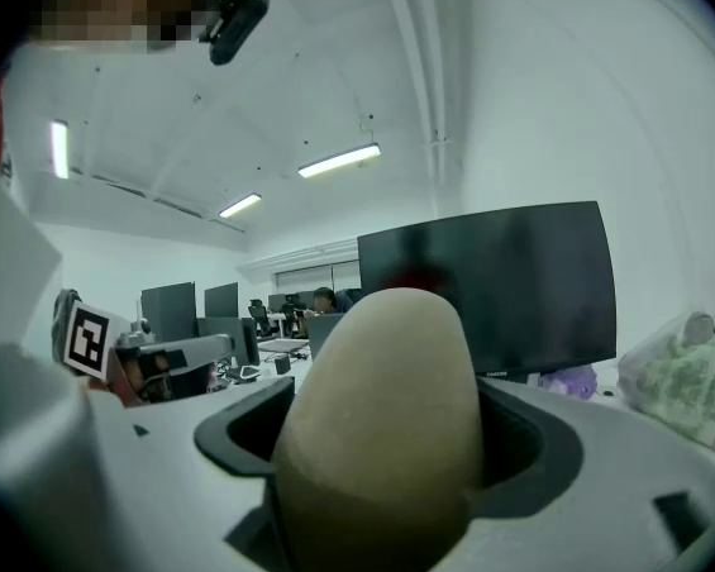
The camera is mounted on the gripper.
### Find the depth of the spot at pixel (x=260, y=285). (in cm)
approx. 498.2 centimetres

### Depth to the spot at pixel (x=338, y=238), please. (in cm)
approx. 369.7 centimetres

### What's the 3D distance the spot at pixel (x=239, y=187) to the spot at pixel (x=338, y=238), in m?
approx. 2.308 metres

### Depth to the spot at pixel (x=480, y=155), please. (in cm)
approx. 135.9 centimetres

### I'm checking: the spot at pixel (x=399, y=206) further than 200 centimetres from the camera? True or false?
true

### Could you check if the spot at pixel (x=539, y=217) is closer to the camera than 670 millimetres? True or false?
true

